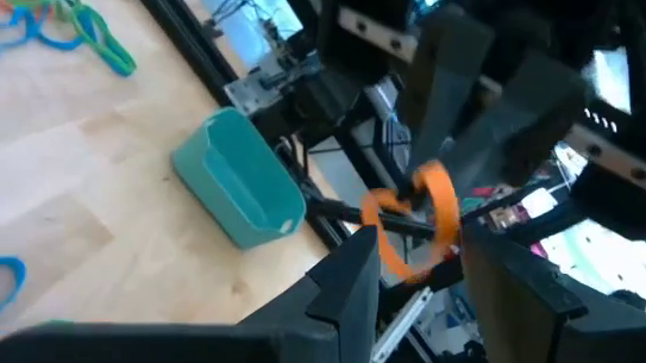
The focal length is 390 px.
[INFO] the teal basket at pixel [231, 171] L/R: left
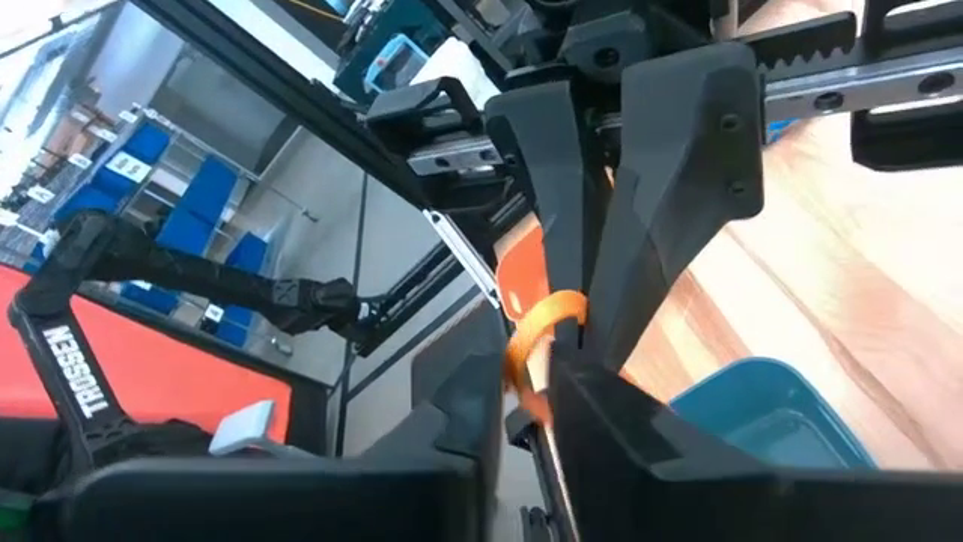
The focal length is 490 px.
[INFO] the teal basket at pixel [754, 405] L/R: right
